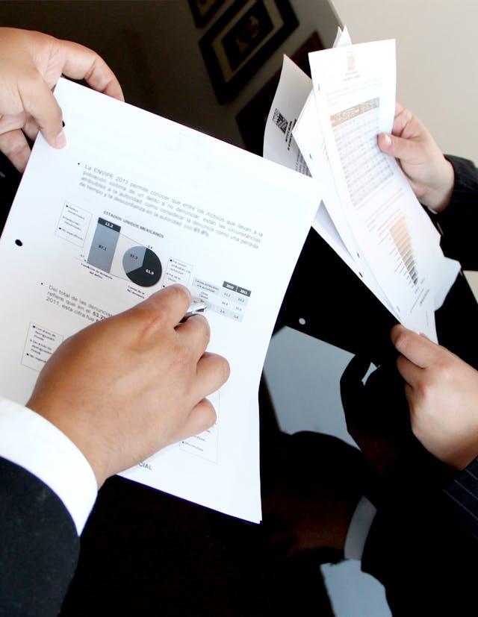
the printed document near (361, 177) depth from viewpoint = 75.3 cm
estimated depth of the point at (32, 274) = 62.2 cm
foreground pick, the point at (127, 57) vs the point at (247, 385) = the point at (247, 385)
the point at (367, 113) distance from viewpoint = 76.1 cm
distance from the point at (32, 274) to the printed document near (361, 177) = 30.5 cm
real distance the point at (367, 113) to the point at (247, 385) = 27.9 cm
